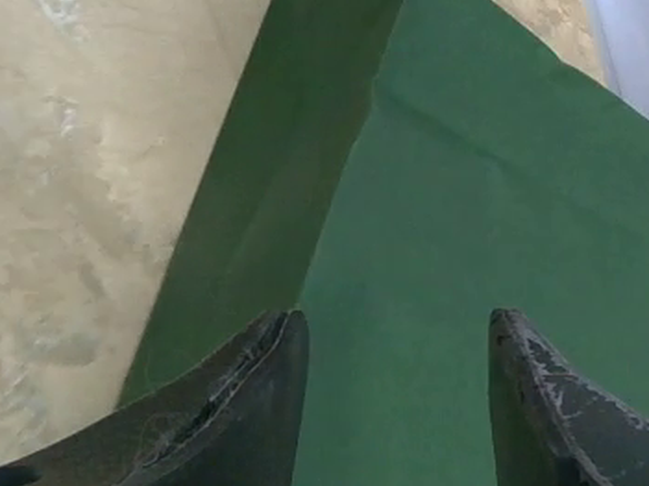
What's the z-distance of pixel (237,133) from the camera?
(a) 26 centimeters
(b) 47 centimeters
a
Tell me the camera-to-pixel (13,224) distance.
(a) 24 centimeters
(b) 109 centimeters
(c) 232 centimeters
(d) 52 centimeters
a
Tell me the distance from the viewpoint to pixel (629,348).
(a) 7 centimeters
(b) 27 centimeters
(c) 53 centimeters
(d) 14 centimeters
b
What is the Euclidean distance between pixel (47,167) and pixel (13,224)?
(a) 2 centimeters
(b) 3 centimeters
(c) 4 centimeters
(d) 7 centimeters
a
